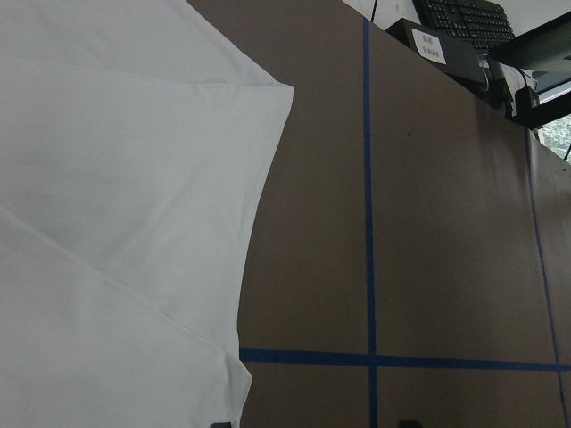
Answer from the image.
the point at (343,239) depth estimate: 0.393m
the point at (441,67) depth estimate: 0.694m
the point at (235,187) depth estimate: 0.326m
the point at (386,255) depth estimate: 0.426m
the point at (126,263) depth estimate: 0.263m
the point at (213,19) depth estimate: 0.362m
